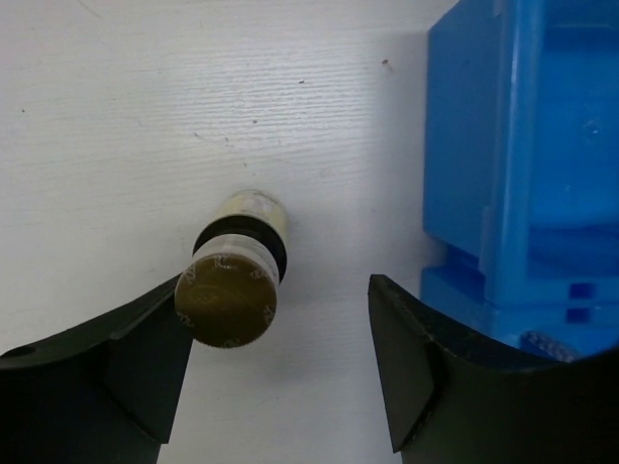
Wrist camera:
The camera is separated from the surface at column 309, row 304 by 27 centimeters.
The camera sees the surface at column 249, row 182 at a depth of 25 centimeters.
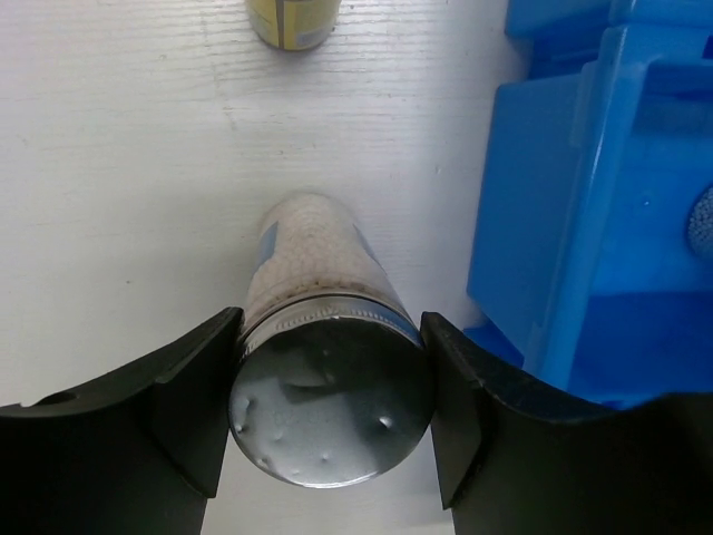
The camera is separated from the surface at column 326, row 193 by 25 centimeters.
The camera sees the surface at column 478, row 504 at a depth of 8 centimeters.
